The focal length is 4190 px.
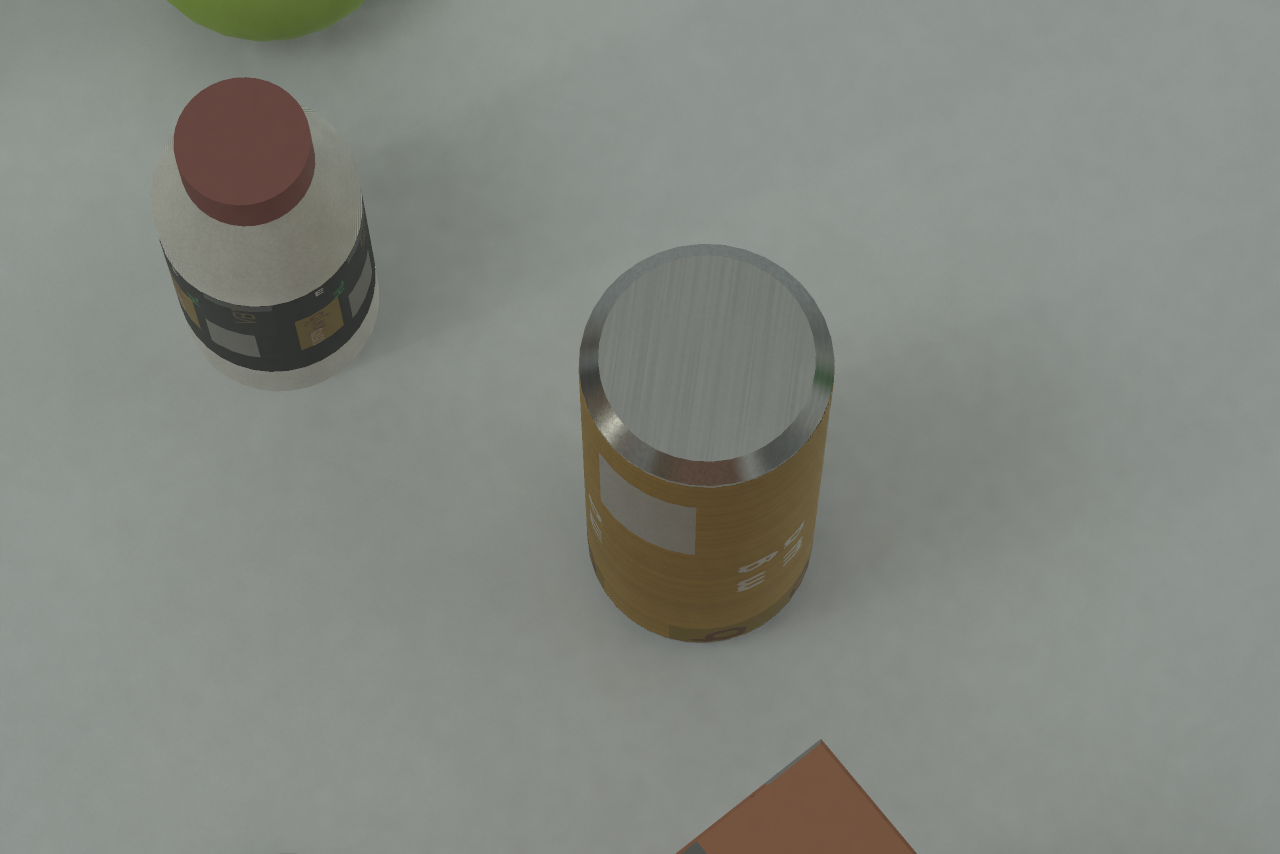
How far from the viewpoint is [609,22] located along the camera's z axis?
1.032m

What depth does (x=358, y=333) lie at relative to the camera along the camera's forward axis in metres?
0.995

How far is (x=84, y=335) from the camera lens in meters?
1.008

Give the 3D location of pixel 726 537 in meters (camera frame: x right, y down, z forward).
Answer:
(0.019, 0.024, 0.897)

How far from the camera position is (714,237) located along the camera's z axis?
3.330ft

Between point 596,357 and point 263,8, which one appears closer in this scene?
point 596,357

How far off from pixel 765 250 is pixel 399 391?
9.5 centimetres

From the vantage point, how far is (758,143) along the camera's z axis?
3.355 ft

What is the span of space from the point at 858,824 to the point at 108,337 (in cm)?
30.1

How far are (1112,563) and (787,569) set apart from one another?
8.8 centimetres

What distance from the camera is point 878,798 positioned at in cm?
97.3

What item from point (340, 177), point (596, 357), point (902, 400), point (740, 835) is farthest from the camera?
point (902, 400)

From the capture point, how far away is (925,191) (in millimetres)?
1019

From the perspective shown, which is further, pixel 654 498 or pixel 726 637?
pixel 726 637

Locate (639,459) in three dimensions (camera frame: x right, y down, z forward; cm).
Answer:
(0.0, 0.7, 86.1)

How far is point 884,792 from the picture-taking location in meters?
0.973

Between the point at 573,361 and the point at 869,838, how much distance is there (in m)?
0.254

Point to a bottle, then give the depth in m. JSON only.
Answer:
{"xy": [265, 236], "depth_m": 0.925}
